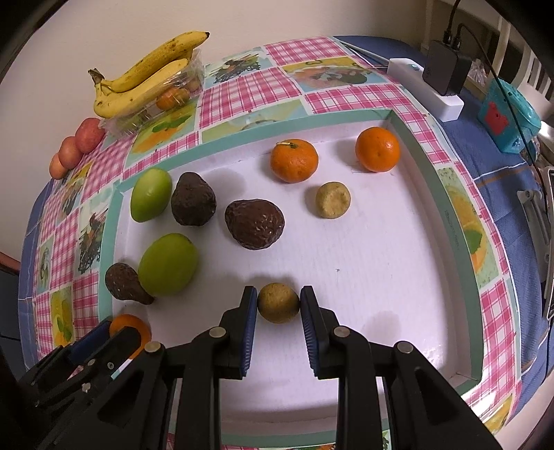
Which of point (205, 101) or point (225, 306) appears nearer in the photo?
point (225, 306)

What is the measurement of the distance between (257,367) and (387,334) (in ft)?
0.30

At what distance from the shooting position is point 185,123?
22.3 cm

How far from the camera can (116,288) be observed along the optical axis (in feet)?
0.46

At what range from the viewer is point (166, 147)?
0.21 meters

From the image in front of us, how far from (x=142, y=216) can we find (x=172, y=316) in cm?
9.3

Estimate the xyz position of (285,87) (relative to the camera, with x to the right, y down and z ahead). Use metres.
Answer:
(0.012, -0.178, 0.207)

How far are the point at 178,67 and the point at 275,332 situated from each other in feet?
1.14

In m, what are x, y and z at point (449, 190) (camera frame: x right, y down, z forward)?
(0.156, -0.042, 0.141)

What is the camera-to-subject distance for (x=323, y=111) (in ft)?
0.61

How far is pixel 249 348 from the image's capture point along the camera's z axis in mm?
78

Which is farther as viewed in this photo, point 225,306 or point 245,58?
point 245,58

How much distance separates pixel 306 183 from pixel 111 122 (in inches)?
12.12

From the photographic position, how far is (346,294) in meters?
0.13

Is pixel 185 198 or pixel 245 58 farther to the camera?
pixel 245 58

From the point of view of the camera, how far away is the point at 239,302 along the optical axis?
14.4 cm

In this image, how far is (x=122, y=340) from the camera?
10.0 cm

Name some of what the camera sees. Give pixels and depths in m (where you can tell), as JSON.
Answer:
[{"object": "tray", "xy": [381, 277], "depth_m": 0.131}, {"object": "white power strip", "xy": [426, 88], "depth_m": 0.158}, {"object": "small tan-green round fruit", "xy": [279, 303], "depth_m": 0.117}, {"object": "teal box", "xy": [507, 116]}]
